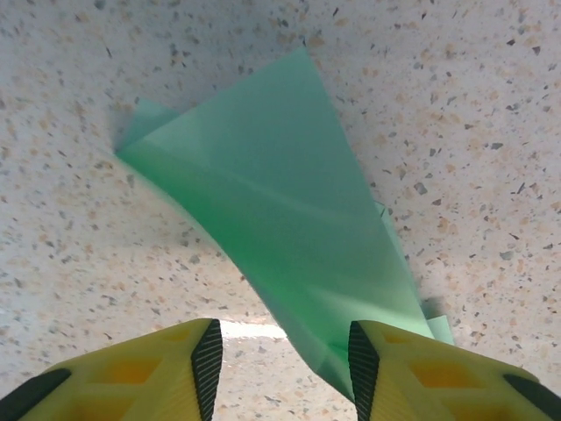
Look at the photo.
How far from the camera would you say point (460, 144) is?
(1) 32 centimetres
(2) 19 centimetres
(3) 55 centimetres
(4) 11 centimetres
4
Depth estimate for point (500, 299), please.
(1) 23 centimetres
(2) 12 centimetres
2
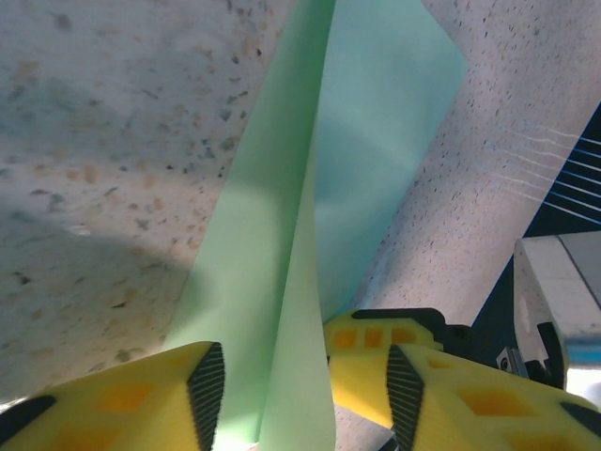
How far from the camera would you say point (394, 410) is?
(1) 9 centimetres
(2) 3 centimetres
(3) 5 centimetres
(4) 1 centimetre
1
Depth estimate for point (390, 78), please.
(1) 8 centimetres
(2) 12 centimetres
2
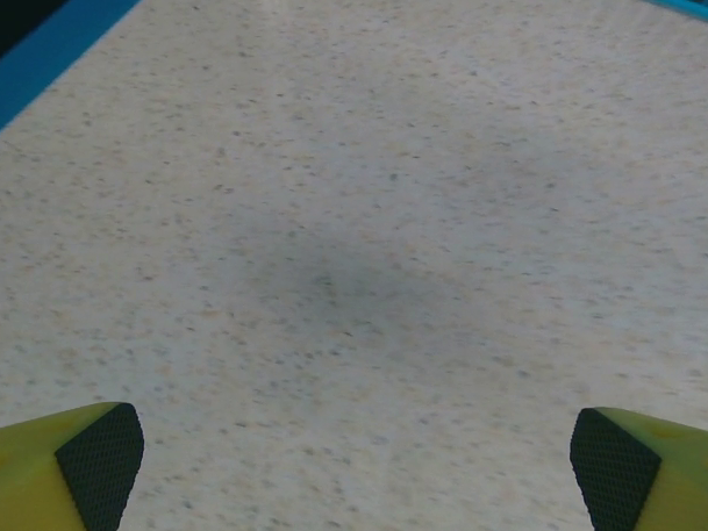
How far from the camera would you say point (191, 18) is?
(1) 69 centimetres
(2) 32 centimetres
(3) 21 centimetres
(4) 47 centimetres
2
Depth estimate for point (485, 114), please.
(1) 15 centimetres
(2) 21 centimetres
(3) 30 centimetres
3
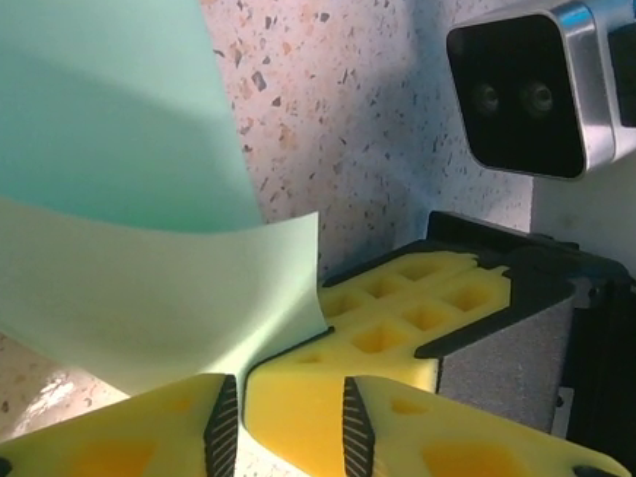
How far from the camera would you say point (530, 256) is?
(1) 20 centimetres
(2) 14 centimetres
2
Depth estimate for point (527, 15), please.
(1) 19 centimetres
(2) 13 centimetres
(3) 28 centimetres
2
